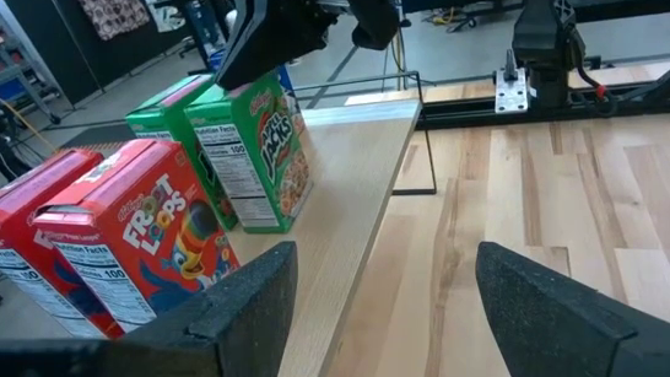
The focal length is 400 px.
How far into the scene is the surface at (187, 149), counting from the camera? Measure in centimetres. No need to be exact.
31 centimetres
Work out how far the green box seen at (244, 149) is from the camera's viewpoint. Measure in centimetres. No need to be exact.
29 centimetres
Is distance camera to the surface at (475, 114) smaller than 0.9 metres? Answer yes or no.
Yes
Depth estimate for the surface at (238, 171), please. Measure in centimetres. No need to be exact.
31 centimetres
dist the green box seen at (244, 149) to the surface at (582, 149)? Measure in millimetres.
488 millimetres
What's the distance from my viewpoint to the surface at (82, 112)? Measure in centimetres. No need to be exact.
466 centimetres
